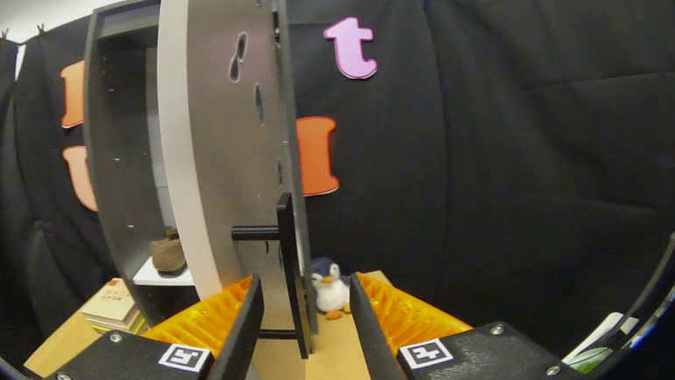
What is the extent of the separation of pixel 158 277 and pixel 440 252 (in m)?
1.001

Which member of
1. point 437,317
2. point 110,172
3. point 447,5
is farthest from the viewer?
point 447,5

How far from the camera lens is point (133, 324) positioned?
574 millimetres

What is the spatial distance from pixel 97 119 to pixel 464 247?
120.7 cm

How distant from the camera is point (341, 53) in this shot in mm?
835

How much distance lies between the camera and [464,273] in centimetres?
103.8

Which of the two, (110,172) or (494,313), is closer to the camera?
(110,172)

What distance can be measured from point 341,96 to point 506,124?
0.553 metres

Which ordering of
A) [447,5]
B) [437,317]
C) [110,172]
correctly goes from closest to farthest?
[437,317] → [110,172] → [447,5]

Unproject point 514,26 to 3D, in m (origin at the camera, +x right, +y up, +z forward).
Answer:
(0.580, 0.546, 0.624)

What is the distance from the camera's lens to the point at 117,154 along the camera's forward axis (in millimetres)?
459

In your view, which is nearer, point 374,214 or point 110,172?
point 110,172

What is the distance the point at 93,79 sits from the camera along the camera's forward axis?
329 millimetres

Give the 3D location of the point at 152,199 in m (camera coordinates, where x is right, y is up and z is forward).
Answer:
(-0.476, -0.040, 0.639)

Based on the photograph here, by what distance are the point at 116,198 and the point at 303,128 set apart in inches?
22.78

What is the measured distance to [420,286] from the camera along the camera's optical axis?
1122 mm

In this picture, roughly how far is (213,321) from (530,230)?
964 millimetres

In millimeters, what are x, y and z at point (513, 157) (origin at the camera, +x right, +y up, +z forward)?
(570, 101, 796)

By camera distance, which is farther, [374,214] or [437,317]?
[374,214]

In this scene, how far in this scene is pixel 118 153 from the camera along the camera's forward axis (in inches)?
18.20

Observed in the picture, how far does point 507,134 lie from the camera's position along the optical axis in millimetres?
798

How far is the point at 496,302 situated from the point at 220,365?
1.142m

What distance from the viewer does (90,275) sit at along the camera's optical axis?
0.788 metres
